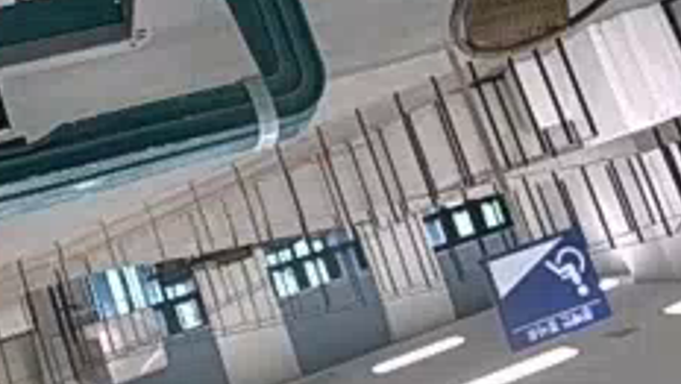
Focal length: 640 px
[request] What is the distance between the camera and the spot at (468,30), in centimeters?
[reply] 166.0
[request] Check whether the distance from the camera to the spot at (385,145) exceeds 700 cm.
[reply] no
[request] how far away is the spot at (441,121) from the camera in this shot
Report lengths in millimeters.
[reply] 4733
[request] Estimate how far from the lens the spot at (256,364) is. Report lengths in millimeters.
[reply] 7179
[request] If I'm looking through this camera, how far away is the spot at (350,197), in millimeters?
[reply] 4770
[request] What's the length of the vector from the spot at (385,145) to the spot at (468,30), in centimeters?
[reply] 306.4
